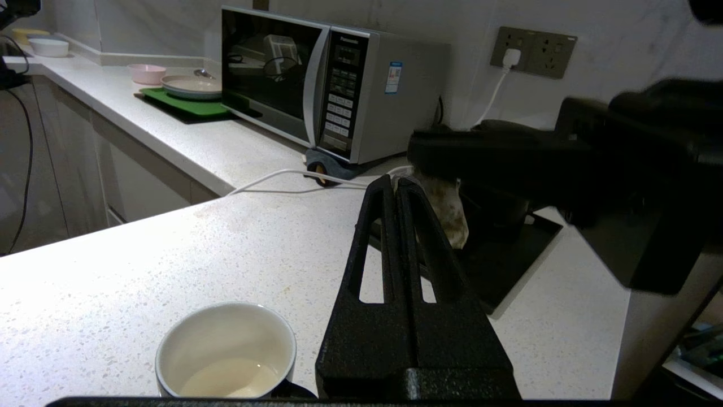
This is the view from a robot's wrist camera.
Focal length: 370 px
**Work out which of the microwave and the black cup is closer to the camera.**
black cup

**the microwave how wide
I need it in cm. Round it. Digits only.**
26

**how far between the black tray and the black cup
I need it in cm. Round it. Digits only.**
41

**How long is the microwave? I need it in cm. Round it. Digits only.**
54

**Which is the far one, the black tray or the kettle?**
kettle

